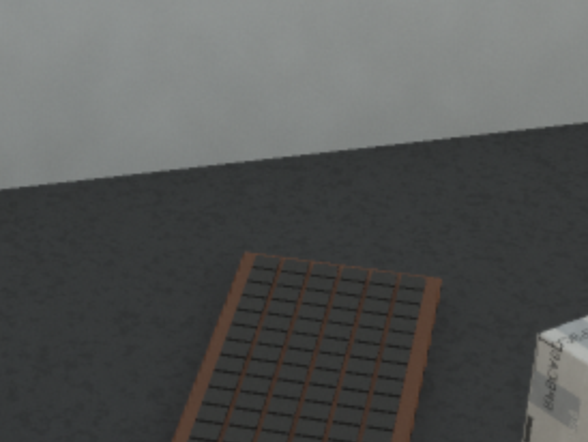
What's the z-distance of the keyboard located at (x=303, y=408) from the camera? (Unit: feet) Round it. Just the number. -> 4
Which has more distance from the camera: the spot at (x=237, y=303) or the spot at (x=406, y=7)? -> spot at (x=406, y=7)
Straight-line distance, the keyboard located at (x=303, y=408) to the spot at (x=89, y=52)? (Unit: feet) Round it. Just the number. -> 1
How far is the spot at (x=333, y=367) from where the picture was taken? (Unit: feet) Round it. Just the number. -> 4
